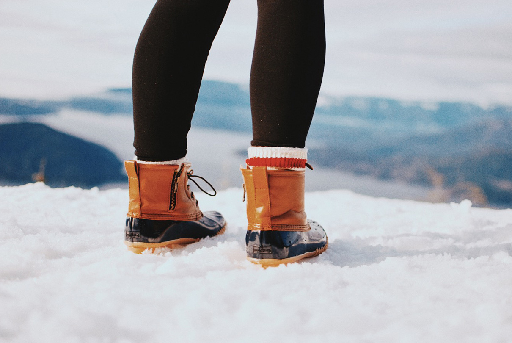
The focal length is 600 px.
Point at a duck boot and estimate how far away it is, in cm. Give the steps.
Pixel: (165, 208)
Opposite edges: (124, 164), (200, 238)
Apparent size = √((200 − 124)² + (238 − 164)²) = 106 px
Real size ≈ 21.5 cm
Depth = focal length × real size ÷ apparent size = 600 × 21.5 ÷ 106 = 121.7 cm
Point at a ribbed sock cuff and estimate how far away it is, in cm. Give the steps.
Pixel: (277, 157)
Opposite edges: (249, 156), (306, 158)
Apparent size = √((306 − 249)² + (158 − 156)²) = 57 px
Real size ≈ 10.7 cm
Depth = focal length × real size ÷ apparent size = 600 × 10.7 ÷ 57 = 112.6 cm
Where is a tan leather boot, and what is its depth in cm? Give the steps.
Pixel: (279, 218)
Opposite edges: (262, 167), (293, 261)
Apparent size = √((293 − 262)² + (261 − 167)²) = 99 px
Real size ≈ 18.7 cm
Depth = focal length × real size ÷ apparent size = 600 × 18.7 ÷ 99 = 113.3 cm
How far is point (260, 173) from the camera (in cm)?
111.4
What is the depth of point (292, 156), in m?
1.111
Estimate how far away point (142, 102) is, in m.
1.182
